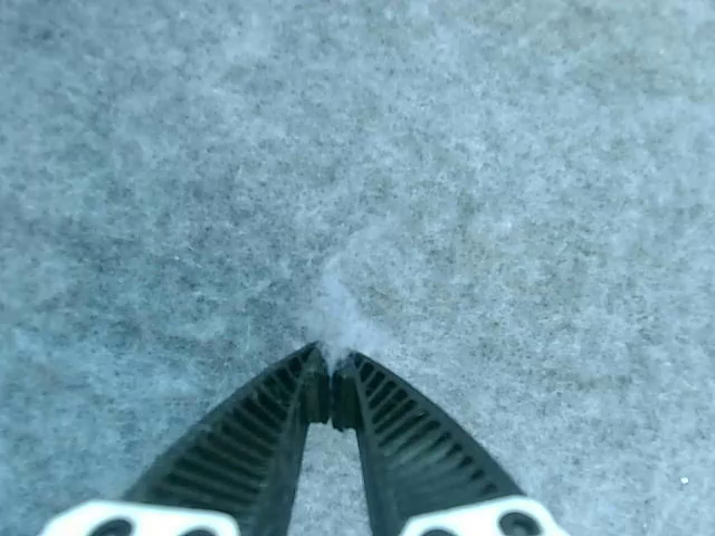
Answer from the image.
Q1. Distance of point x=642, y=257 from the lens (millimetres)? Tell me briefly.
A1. The depth is 149 mm.

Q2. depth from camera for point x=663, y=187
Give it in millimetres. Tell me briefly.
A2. That's 152 mm.

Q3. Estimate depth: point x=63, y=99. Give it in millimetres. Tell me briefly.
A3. It's about 136 mm away.

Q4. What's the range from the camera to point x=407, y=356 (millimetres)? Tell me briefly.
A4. Point x=407, y=356 sits about 139 mm away.

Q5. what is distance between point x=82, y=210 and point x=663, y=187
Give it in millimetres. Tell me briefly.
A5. Close to 165 mm.

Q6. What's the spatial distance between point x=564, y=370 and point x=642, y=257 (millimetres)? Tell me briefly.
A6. About 41 mm apart.

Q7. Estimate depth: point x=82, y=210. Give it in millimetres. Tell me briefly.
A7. Point x=82, y=210 sits about 134 mm away.

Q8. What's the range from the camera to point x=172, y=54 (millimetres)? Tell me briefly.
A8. Roughly 141 mm.

